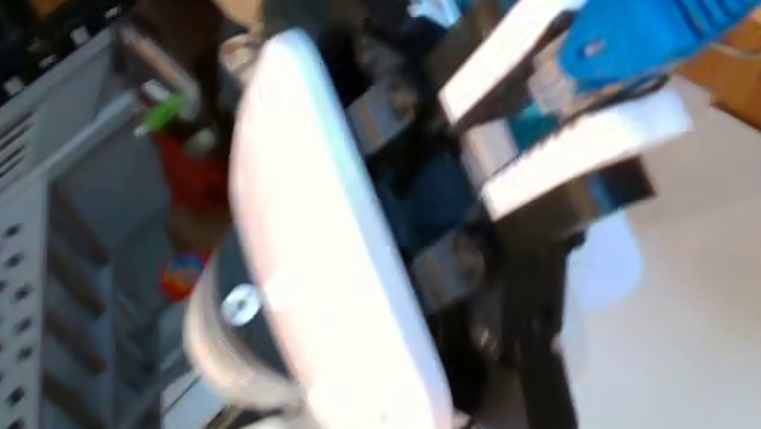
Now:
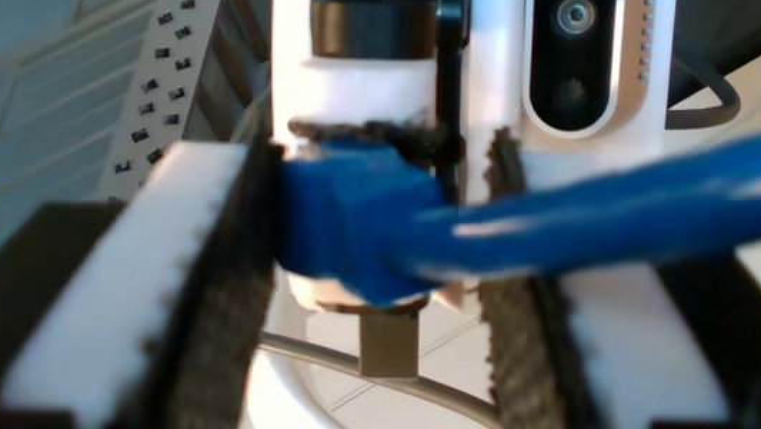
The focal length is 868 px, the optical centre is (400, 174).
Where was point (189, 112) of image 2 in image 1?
[39, 342]
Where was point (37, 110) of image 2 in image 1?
out of view
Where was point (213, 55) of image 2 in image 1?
[51, 276]
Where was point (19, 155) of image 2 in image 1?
out of view
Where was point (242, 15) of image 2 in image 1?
[71, 227]
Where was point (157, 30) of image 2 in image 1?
out of view
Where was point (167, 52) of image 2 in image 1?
[1, 287]
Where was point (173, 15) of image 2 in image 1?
out of view
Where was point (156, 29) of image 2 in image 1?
out of view
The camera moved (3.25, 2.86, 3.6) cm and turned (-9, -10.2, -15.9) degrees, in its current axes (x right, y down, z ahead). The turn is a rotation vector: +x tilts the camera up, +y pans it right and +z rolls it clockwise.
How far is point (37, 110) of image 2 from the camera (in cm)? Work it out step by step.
Match in image 1: out of view, so can't triangulate
Depth ≈ 276.7 cm
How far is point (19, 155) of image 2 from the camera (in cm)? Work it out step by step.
Match in image 1: out of view, so can't triangulate
Depth ≈ 273.5 cm
